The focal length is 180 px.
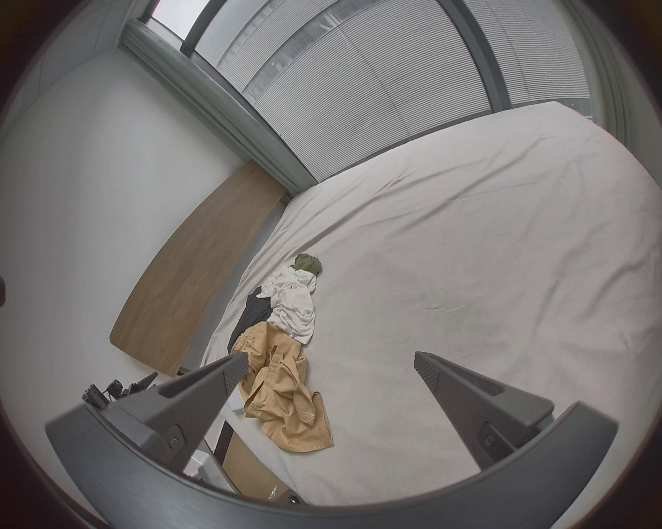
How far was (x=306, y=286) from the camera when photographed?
571 mm

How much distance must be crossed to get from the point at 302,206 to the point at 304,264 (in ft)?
2.202

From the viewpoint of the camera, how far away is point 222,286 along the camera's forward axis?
983 millimetres

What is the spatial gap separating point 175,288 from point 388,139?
1539mm

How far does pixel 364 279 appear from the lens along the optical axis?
0.463 metres

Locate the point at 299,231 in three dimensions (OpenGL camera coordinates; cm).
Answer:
(-16.1, 17.1, -90.6)

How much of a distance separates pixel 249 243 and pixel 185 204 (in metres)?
0.494

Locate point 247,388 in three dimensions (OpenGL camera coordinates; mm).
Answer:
(-248, -369, -440)

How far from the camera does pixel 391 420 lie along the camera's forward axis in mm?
231

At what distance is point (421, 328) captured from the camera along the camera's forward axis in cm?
30.1

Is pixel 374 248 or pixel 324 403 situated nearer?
pixel 324 403

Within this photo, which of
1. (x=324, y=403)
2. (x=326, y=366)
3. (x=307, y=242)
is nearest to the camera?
(x=324, y=403)

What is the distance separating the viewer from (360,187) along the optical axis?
32.15 inches

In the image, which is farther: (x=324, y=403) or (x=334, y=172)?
(x=334, y=172)

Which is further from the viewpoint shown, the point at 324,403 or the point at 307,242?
the point at 307,242

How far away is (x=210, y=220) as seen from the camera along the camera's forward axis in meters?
0.950

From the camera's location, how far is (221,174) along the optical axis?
1.102 metres

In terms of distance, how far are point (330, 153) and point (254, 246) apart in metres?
0.880

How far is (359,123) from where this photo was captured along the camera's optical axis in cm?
96.9

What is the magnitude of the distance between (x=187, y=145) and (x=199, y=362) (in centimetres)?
141.8

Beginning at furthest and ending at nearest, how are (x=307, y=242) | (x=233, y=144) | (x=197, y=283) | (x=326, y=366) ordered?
1. (x=233, y=144)
2. (x=197, y=283)
3. (x=307, y=242)
4. (x=326, y=366)

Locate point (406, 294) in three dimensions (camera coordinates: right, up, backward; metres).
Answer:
(0.162, -0.063, -0.361)

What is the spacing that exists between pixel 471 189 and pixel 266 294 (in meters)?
0.762
